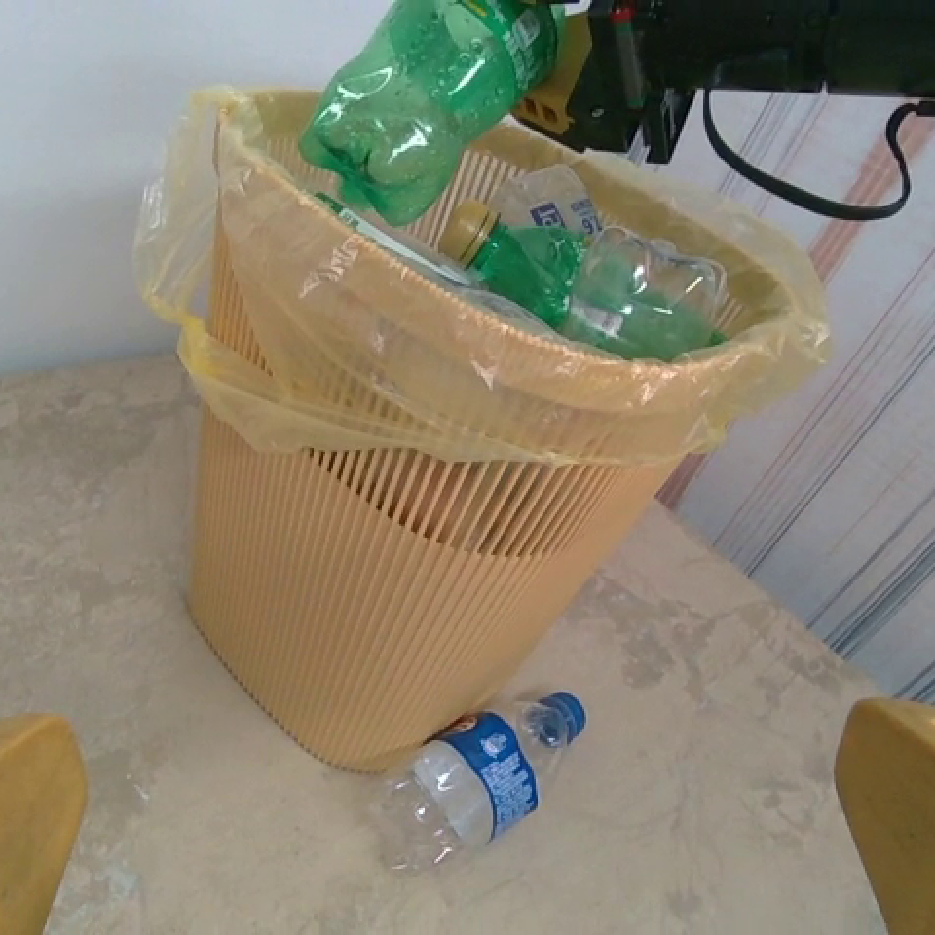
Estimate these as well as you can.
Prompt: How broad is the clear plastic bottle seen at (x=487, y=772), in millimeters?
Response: roughly 59 mm

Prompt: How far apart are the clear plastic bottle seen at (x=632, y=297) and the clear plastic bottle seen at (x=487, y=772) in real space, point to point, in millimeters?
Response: roughly 260 mm

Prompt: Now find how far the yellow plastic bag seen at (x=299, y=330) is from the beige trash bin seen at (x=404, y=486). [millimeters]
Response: roughly 74 mm

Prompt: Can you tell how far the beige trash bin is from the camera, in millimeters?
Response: roughly 302 mm

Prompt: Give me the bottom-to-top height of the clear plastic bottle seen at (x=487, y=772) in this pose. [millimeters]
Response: roughly 47 mm

